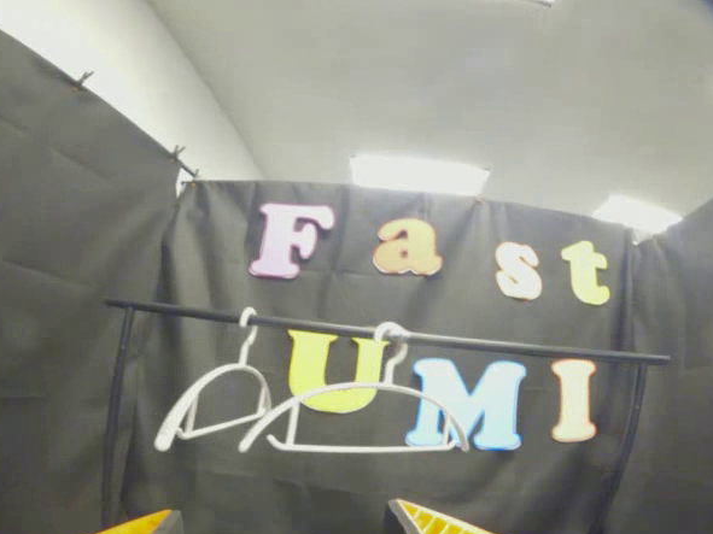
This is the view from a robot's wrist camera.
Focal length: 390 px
The surface at [132, 497] sits 90.5 cm from the camera.
The surface at [461, 233] sits 142.3 cm from the camera.
The surface at [86, 181] is at a depth of 102.0 cm.
